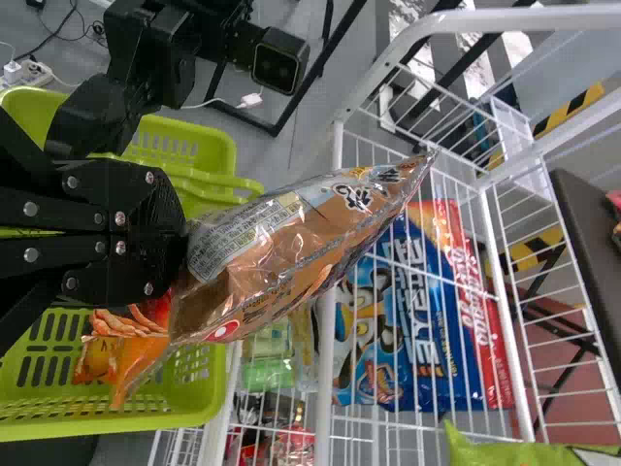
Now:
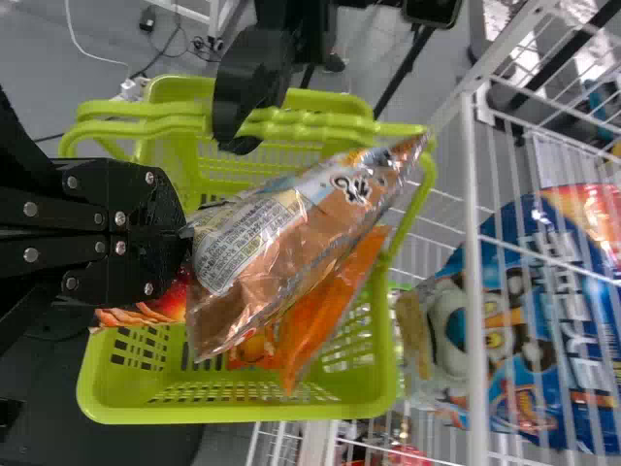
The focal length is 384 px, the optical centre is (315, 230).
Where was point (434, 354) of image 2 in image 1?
[316, 344]
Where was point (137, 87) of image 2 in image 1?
[24, 71]
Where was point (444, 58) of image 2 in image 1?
[352, 67]
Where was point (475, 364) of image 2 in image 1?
[327, 349]
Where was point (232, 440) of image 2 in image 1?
[135, 441]
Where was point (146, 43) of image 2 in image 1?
[35, 22]
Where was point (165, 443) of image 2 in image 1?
[57, 450]
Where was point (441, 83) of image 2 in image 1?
[348, 90]
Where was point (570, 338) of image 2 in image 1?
[415, 324]
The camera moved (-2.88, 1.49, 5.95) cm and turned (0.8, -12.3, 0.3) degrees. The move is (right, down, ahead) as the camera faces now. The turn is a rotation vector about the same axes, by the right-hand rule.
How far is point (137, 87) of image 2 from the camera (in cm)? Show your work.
In image 1: (24, 71)
Lens distortion: small
With the camera's turn undone = (24, 71) rotated by (-0.8, 12.3, -0.3) degrees = (138, 97)
Disparity in y = 97 - 87 = 10 px
Pixels from centre = 97 - 230 = -133 px
Depth = (focal length * move down - pixels from centre * move ahead) / disparity = (384 * 1.49 - (-133) * 5.95) / 10 = (572.16 - (-791.35)) / 10 = 1363.51 / 10 = 136.4 cm
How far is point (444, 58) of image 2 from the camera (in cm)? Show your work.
In image 1: (352, 67)
Lens distortion: small
With the camera's turn undone = (352, 67) rotated by (-0.8, 12.3, -0.3) degrees = (437, 66)
Disparity in y = 66 - 58 = 8 px, too small to triangulate
Depth: about 213.5 cm
